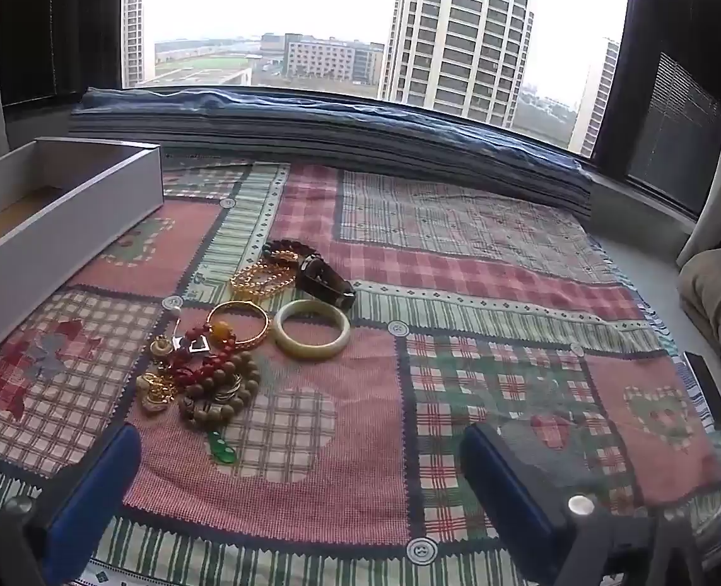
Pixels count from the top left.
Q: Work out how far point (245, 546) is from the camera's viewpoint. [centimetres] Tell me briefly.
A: The camera is separated from point (245, 546) by 20.9cm.
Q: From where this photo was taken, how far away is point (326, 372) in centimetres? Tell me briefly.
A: The distance between the lens and point (326, 372) is 35.3cm.
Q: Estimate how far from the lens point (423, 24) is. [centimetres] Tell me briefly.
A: From the viewpoint of this photo, point (423, 24) is 72.5cm away.
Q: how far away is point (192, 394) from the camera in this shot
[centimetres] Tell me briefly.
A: The distance from the camera to point (192, 394) is 29.6cm.
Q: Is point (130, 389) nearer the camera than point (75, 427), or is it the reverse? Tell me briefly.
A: Weighing point (130, 389) against point (75, 427) for camera distance, the nearer is point (75, 427).
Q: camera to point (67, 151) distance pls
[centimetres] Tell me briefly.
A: The distance from the camera to point (67, 151) is 49.2cm.
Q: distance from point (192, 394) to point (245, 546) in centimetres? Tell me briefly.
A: The 3D distance between point (192, 394) and point (245, 546) comes to 13.9cm.
